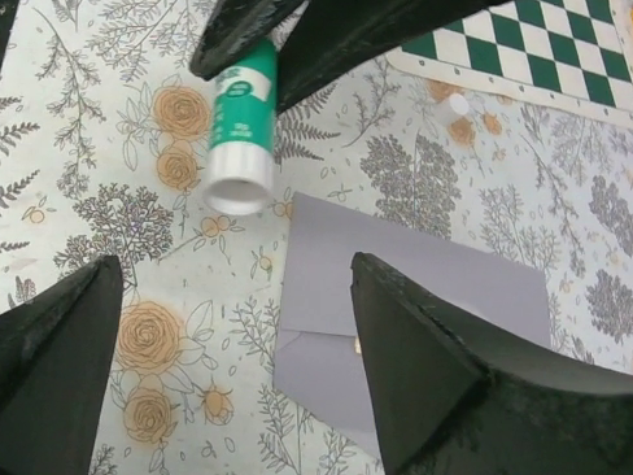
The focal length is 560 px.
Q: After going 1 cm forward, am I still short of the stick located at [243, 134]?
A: yes
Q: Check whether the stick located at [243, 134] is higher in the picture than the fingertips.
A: yes
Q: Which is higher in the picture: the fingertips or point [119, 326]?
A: the fingertips
